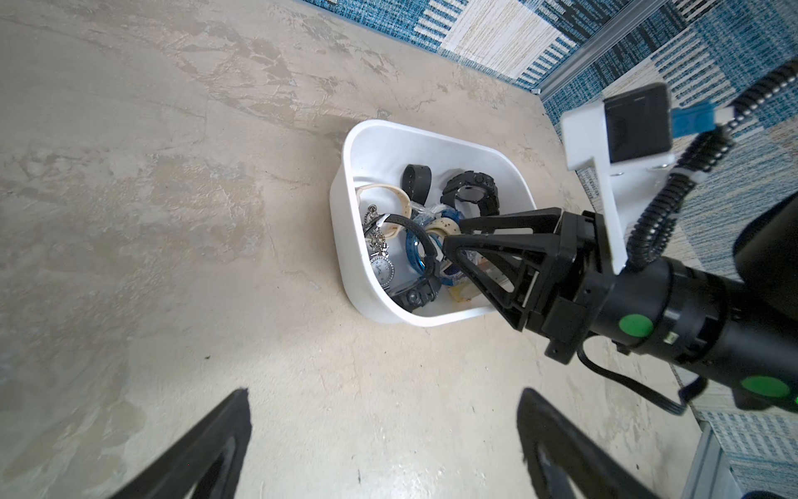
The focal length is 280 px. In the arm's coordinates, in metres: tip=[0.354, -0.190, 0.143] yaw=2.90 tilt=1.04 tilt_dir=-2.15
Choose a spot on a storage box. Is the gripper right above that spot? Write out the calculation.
Storage box: pixel (383, 146)
Spot straight below the gripper: (293, 399)
Error right in the picture ~ 0.039 m
Error up in the picture ~ 0.195 m
Picture right, in the arm's axes = (cos(yaw), sin(yaw)) = (cos(2.90), sin(2.90)) = (-0.971, 0.239)
Picture up, in the arm's axes = (-sin(yaw), cos(yaw)) = (-0.239, -0.971)
Move = error right * picture right + error up * picture up = 0.039 * (-0.971, 0.239) + 0.195 * (-0.239, -0.971) = (-0.084, -0.180) m
Goal = tip + move = (0.354, -0.190) + (-0.084, -0.180) = (0.270, -0.370) m
Length of the move = sqrt((-0.084)**2 + (-0.180)**2) = 0.199 m
Lined up (within 0.02 m)? 0.199 >= 0.02, so no
